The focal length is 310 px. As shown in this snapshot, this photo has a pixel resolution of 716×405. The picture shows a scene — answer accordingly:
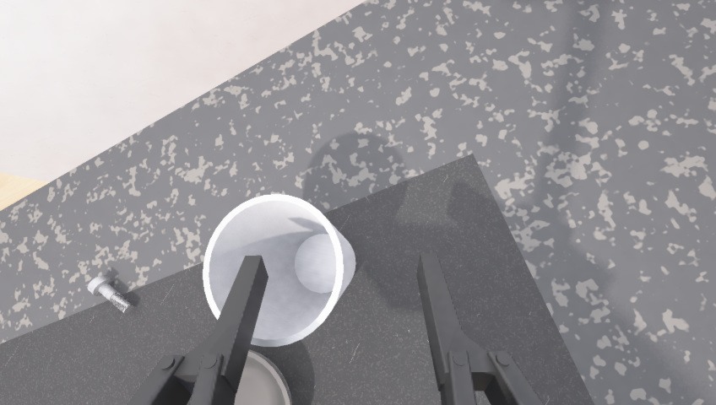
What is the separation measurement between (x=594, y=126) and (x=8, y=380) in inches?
19.82

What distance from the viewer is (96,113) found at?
565 mm

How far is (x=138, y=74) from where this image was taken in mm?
532

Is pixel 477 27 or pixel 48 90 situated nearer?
pixel 477 27

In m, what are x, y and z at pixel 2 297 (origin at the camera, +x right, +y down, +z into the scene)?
(-0.318, 0.085, 0.273)

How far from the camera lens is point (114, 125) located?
1.990 feet

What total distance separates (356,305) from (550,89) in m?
0.21

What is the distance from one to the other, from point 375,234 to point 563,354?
0.461 ft

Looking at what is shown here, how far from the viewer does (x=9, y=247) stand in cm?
28.1

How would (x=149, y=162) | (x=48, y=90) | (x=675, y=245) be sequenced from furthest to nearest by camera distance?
(x=48, y=90)
(x=149, y=162)
(x=675, y=245)

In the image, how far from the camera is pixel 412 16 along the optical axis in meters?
0.25

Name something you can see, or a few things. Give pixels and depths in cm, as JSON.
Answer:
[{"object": "cup", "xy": [286, 262], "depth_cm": 21.7}, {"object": "bolt", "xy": [110, 293], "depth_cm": 24.2}]

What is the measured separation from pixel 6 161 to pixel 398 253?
77.9 cm

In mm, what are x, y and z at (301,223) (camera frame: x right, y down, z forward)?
(-35, 13, 193)

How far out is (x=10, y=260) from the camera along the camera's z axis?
0.913 ft

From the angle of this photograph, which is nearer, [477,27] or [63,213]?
[477,27]

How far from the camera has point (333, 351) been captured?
21.6 cm

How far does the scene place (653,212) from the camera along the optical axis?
0.646 ft
